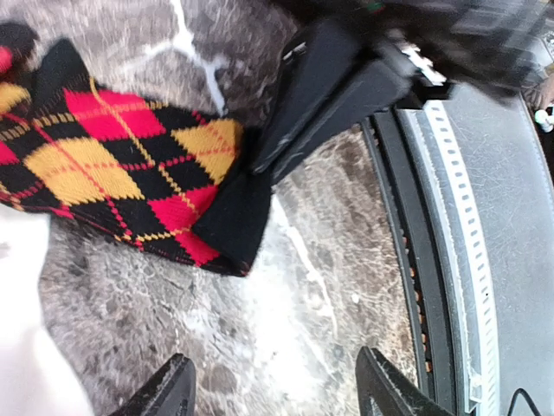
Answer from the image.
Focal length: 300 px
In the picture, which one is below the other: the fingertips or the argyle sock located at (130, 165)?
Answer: the fingertips
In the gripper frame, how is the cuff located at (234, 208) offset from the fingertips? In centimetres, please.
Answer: left 1.9; up 3.3; forward 5.9
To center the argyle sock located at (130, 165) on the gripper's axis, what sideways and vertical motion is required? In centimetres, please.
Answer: left 6.5; up 5.5
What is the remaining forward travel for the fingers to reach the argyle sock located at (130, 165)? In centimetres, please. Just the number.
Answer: 5.7
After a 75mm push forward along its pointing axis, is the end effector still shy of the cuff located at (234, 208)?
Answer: no
